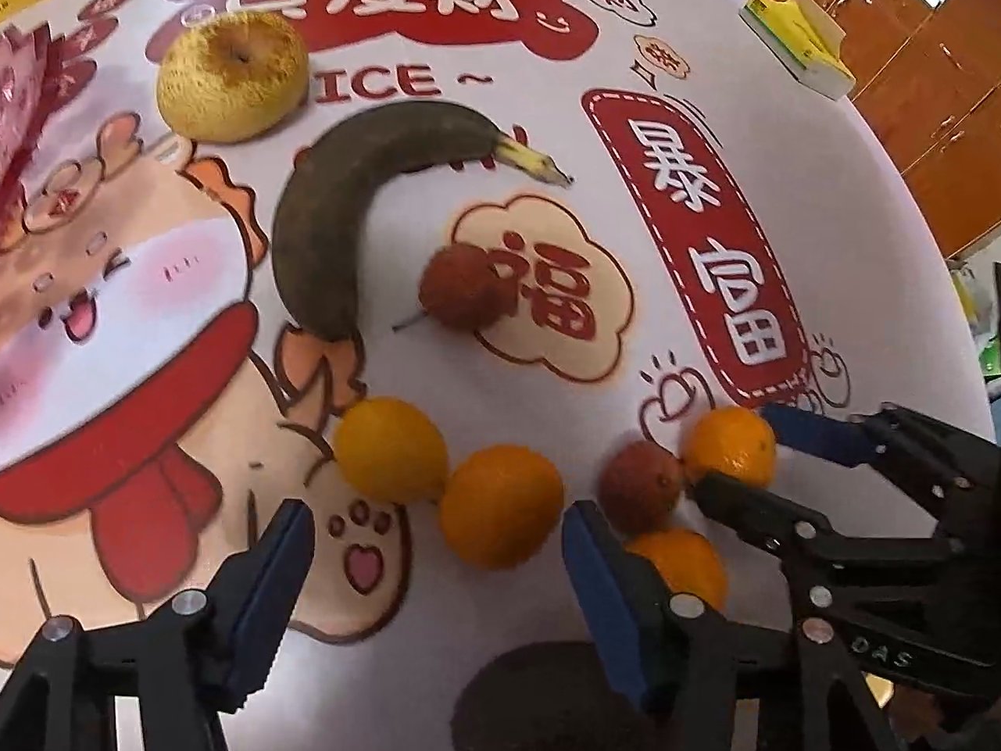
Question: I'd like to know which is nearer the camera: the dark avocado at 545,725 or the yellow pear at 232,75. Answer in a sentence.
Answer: In this photo, of the dark avocado at 545,725 and the yellow pear at 232,75, the one closer to the camera is the dark avocado.

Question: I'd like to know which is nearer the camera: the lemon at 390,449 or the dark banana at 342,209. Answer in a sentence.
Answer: In this photo, of the lemon at 390,449 and the dark banana at 342,209, the one closer to the camera is the lemon.

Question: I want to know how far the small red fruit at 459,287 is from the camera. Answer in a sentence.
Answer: The photo places the small red fruit at 459,287 at a depth of 0.160 metres.

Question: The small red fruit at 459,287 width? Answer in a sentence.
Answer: The width across the small red fruit at 459,287 works out to 0.033 metres.

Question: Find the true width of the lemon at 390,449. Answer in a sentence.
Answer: A gripper closing on the lemon at 390,449 needs an opening of about 0.036 metres.

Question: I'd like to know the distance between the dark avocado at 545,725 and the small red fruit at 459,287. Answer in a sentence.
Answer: The Euclidean distance from the dark avocado at 545,725 to the small red fruit at 459,287 measures 0.139 metres.

